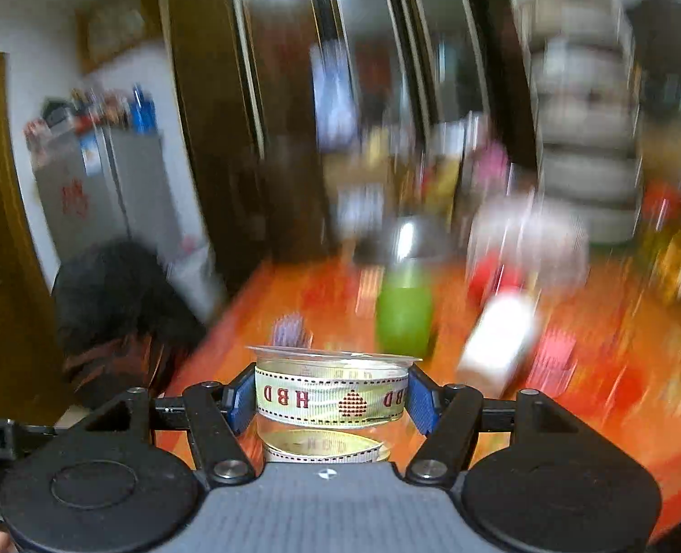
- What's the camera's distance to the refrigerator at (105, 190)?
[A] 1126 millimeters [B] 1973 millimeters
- [A] 1126 millimeters
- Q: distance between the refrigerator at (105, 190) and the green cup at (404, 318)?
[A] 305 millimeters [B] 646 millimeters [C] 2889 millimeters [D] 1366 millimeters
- [D] 1366 millimeters
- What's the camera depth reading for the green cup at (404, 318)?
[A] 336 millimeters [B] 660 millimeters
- [A] 336 millimeters
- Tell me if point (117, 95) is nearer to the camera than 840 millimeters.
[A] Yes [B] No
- [B] No
